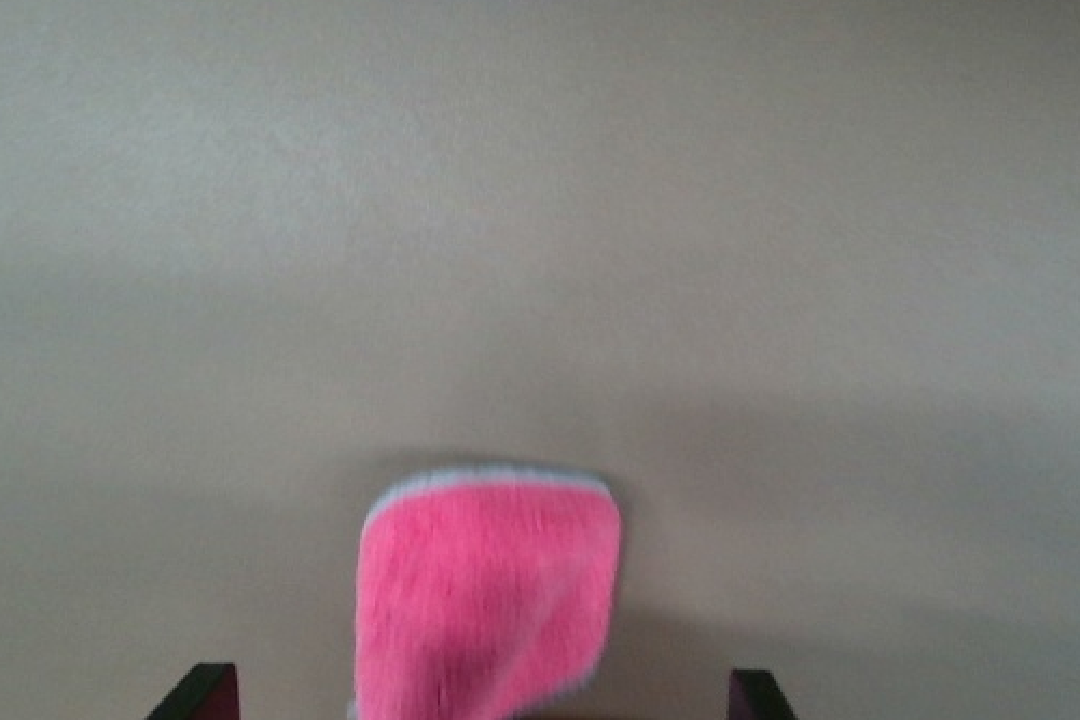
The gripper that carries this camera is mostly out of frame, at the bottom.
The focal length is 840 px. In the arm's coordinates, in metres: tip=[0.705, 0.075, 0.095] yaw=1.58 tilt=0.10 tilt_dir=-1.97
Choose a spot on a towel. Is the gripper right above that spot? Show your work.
Towel: at (486, 563)
Where the gripper would land: (519, 608)
Offset right in the picture ≈ -0.008 m
Offset up in the picture ≈ 0.012 m
Picture right, in the arm's axes = (cos(yaw), sin(yaw)) = (cos(1.58), sin(1.58)) = (-0.009, 1.000)
Picture up, in the arm's axes = (-sin(yaw), cos(yaw)) = (-1.000, -0.009)
Move = offset right · picture right + offset up · picture up = -0.008 · (-0.009, 1.000) + 0.012 · (-1.000, -0.009) = (-0.012, -0.008) m
Target = tip + move = (0.705, 0.075) + (-0.012, -0.008) = (0.693, 0.067) m
Length of the move = √((-0.012)² + (-0.008)²) = 0.014 m
Lined up (within 0.02 m)? 0.014 < 0.02, so yes
